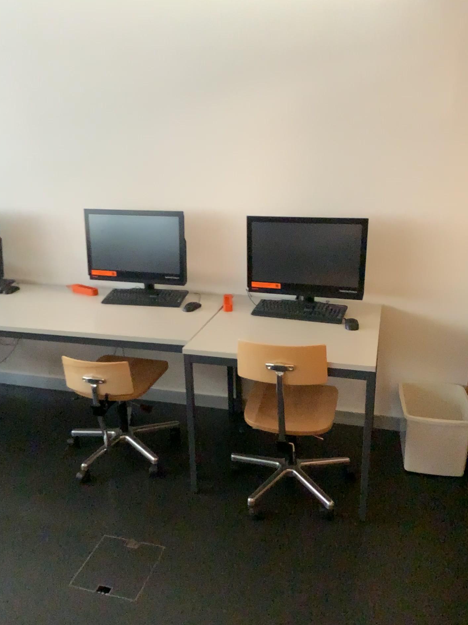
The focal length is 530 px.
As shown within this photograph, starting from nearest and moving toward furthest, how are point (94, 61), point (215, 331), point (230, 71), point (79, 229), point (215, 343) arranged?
point (215, 343)
point (215, 331)
point (230, 71)
point (94, 61)
point (79, 229)

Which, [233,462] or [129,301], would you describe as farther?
[129,301]

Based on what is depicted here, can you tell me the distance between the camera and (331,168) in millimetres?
2630

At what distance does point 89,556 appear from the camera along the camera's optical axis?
2115 mm

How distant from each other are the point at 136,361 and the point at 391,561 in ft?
4.63

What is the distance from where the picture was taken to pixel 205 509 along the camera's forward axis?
7.77 ft

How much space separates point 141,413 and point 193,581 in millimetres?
1273

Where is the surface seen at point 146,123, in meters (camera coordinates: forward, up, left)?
(2.82, 1.01, 0.47)

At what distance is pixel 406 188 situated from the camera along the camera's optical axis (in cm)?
256

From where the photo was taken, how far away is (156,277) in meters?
2.90

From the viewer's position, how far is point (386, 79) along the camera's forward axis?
244cm

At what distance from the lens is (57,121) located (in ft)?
9.66

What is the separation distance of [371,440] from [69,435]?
5.36 ft

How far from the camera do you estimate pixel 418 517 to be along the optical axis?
7.49 feet

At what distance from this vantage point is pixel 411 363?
2.84m

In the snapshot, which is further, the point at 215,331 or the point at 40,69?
the point at 40,69

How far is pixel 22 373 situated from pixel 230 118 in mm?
2165

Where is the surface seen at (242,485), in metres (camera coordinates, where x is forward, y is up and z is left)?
(2.52, -0.82, -0.04)

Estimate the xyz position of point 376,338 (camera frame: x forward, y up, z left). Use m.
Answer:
(2.79, -0.14, -0.75)

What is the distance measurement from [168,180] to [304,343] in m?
1.27

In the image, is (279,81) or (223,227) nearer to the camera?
(279,81)

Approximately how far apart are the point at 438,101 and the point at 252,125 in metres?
0.88

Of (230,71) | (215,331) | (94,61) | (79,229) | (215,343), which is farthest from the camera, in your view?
(79,229)
